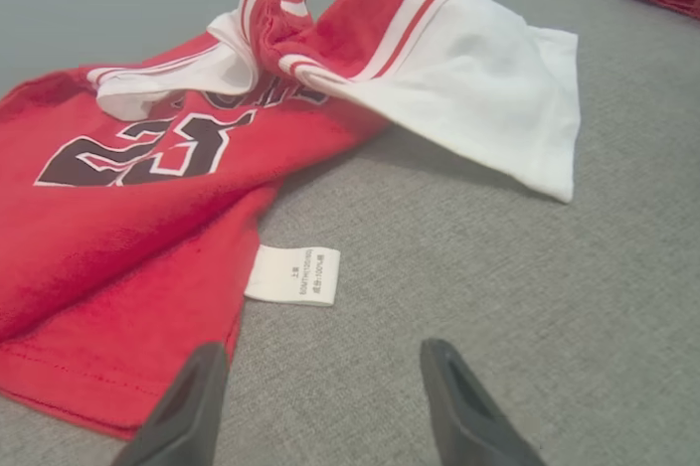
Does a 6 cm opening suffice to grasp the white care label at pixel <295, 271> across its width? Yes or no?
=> yes
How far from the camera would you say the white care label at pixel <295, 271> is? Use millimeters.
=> 175
